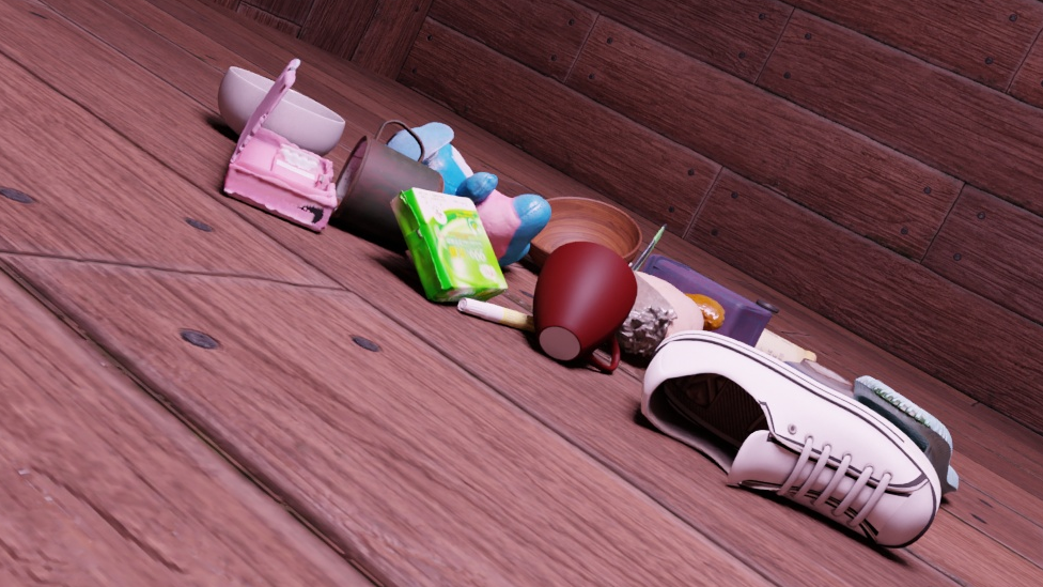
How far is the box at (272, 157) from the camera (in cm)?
89.7
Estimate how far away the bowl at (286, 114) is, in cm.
106.4
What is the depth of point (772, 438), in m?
0.693
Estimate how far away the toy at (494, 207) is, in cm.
104.8
